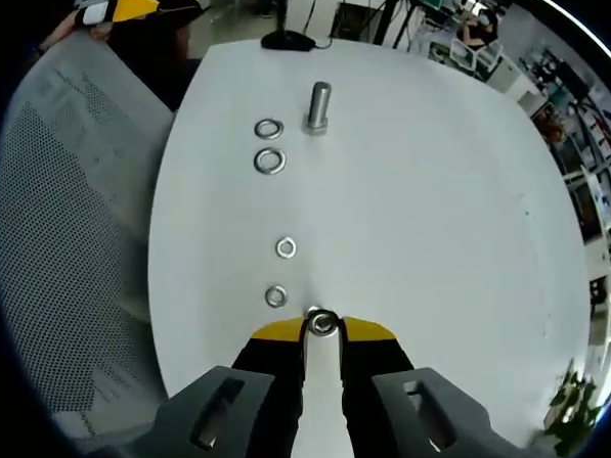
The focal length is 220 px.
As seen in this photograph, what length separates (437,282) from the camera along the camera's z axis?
19.7 centimetres

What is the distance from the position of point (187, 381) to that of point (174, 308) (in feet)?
0.249

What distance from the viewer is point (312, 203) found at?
0.214 metres

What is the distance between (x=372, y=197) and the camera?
223 mm

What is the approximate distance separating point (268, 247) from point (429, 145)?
0.865 feet

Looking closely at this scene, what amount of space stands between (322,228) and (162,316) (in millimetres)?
184

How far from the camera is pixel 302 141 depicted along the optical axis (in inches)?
9.45

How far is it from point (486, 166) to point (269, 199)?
36.8cm

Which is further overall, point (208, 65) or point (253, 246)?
point (208, 65)

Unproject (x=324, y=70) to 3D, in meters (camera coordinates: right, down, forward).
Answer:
(0.031, -0.278, 0.303)

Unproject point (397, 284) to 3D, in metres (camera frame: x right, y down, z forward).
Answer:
(0.090, 0.055, 0.194)

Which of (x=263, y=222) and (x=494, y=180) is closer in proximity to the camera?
(x=263, y=222)

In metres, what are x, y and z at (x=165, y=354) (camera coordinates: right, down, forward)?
(-0.139, 0.123, 0.152)

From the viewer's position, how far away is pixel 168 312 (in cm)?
16.7

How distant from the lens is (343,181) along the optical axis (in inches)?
8.89

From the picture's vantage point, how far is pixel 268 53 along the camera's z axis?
1.038 feet

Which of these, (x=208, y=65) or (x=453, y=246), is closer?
(x=453, y=246)

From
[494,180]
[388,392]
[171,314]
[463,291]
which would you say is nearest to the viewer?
[388,392]

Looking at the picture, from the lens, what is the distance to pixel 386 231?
8.32 inches

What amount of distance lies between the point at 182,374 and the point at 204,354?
0.038 m

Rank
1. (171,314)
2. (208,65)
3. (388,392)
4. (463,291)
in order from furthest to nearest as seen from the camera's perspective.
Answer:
(208,65) > (463,291) > (171,314) > (388,392)

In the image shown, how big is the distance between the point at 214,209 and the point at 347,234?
0.135 metres

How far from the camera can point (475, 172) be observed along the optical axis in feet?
0.849
